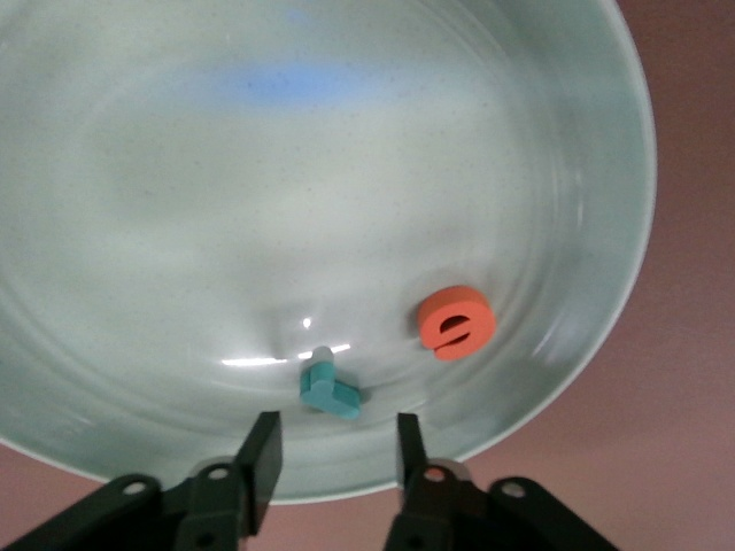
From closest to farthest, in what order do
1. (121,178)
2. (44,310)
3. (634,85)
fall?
(634,85), (121,178), (44,310)

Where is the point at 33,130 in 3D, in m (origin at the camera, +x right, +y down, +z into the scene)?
(-0.079, -0.034, 0.103)

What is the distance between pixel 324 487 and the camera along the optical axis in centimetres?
17.1

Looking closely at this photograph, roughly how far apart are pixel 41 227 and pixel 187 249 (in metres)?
0.037

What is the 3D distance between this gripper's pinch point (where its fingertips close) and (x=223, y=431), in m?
0.046

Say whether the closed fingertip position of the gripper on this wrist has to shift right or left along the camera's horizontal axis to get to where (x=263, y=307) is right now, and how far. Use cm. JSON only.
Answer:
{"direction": "left", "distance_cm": 2.3}

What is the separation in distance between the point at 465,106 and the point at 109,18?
0.080m

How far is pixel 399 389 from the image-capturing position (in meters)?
0.167

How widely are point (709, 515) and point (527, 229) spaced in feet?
0.899

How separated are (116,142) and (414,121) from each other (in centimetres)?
7.3

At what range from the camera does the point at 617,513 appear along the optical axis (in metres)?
0.264

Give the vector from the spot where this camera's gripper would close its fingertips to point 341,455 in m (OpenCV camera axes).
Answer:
(0.000, 0.010, 0.010)

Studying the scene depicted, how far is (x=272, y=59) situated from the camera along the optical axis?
9.9cm

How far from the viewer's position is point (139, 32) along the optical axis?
0.093 metres

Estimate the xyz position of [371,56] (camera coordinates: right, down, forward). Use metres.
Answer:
(0.000, -0.050, 0.100)

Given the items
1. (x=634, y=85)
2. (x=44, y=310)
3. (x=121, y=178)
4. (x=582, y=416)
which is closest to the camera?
(x=634, y=85)

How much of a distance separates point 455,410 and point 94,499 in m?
0.113

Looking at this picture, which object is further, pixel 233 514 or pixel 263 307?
pixel 263 307

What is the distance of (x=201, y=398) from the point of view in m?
0.163

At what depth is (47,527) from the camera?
0.317 ft

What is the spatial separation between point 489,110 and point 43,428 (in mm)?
169

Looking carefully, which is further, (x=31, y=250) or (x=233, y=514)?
(x=31, y=250)

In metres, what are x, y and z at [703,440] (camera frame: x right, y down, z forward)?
(0.165, 0.081, 0.218)

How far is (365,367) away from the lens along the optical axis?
0.530 feet

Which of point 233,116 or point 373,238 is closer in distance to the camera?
point 233,116

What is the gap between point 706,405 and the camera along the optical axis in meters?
0.200

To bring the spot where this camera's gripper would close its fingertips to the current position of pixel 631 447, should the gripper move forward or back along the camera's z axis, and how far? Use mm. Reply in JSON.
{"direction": "forward", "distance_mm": 53}
